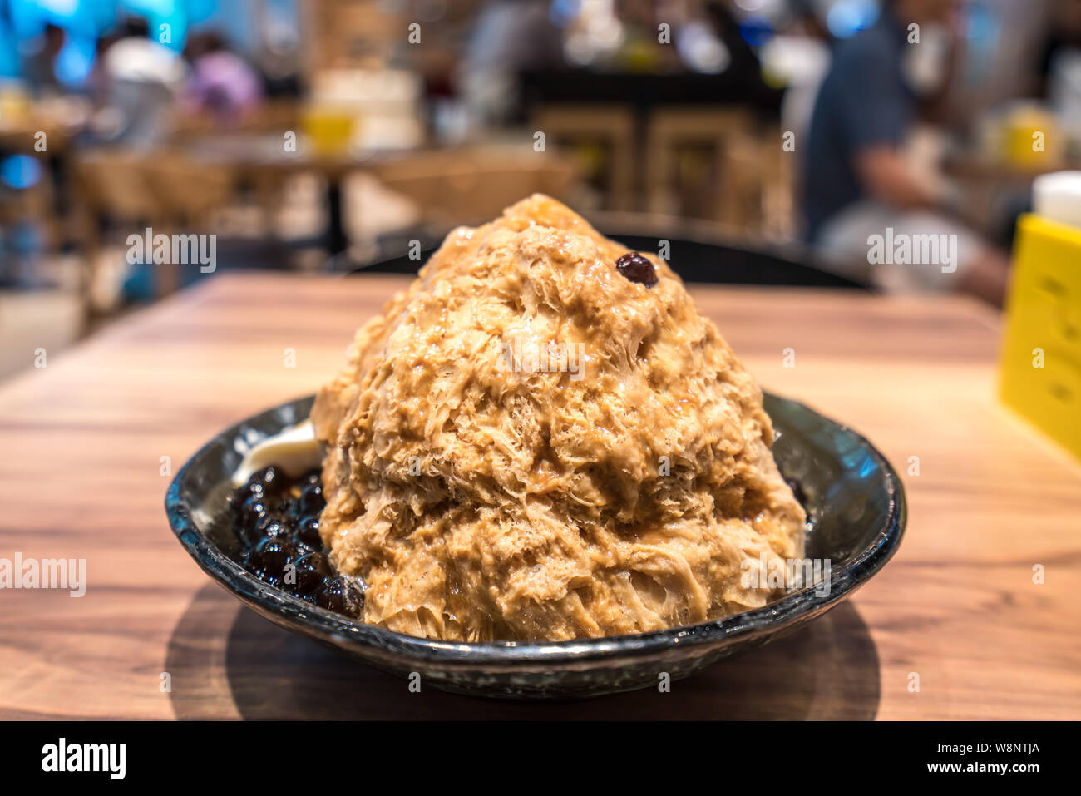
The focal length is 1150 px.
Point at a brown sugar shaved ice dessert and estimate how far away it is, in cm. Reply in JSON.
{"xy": [550, 447], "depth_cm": 36.0}
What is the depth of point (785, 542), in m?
0.377
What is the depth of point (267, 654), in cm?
39.9
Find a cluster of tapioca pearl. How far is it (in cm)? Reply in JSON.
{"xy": [291, 540], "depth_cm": 38.2}
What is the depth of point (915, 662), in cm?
40.0
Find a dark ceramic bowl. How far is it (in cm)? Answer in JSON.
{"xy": [582, 665], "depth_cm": 30.7}
